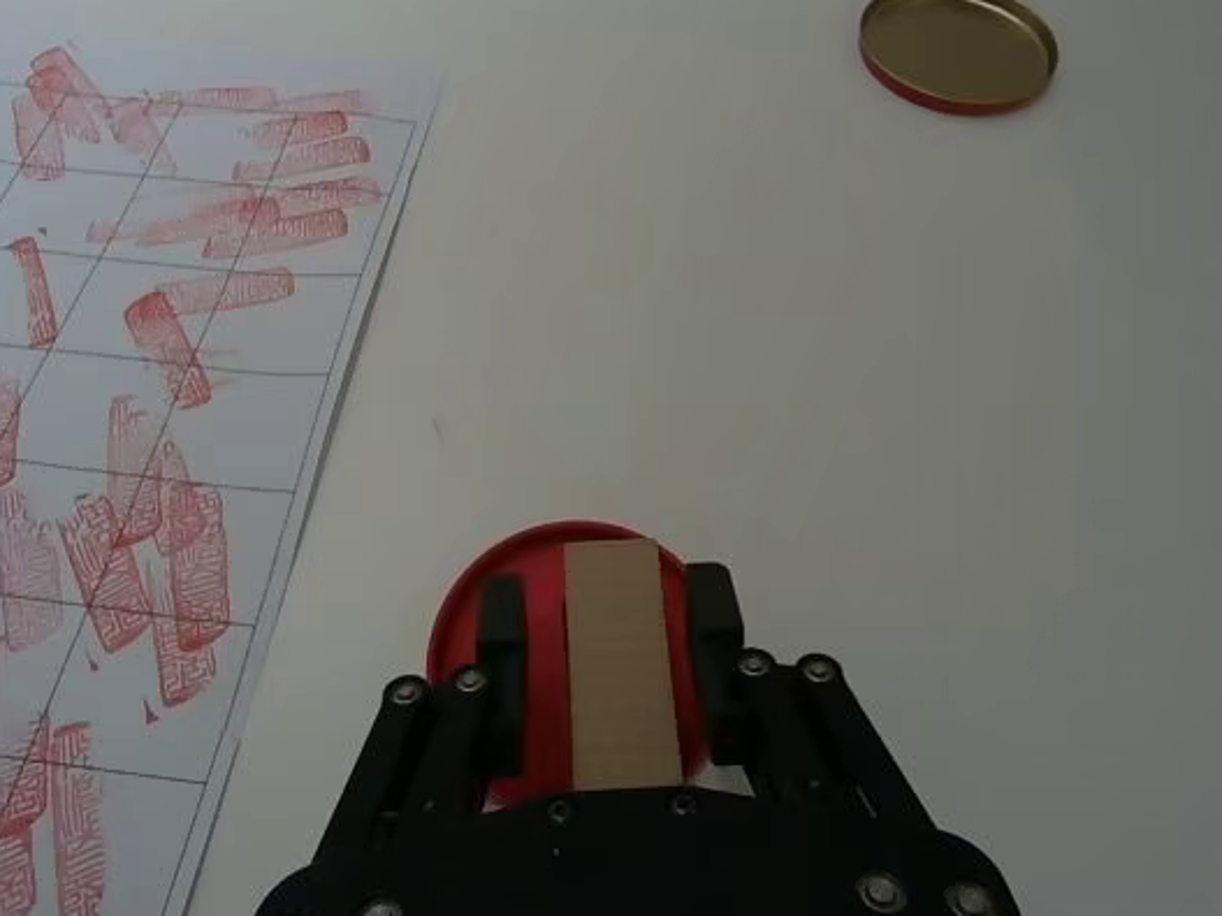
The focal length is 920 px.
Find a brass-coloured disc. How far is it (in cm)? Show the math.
Pixel: (958, 47)
Edge pixels: (860, 23), (1051, 71)
Size in the image = sqrt((1051 - 860)^2 + (71 - 23)^2) = 197 px
Actual size ≈ 6.3 cm
Depth = focal length * actual size / size in the image = 920 * 6.3 / 197 = 29.4 cm
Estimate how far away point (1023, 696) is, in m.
0.194
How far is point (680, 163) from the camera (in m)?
0.278
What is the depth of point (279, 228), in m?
0.264
